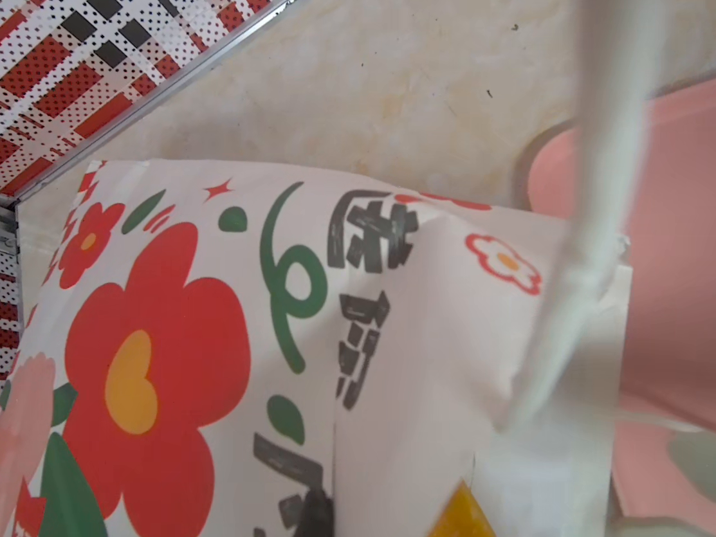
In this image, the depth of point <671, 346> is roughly 8.7 inches.
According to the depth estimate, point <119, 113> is 17.5 inches from the camera.
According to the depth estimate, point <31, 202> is 16.6 inches from the camera.
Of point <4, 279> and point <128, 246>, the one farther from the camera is point <4, 279>.
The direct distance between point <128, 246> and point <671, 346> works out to 10.2 inches.
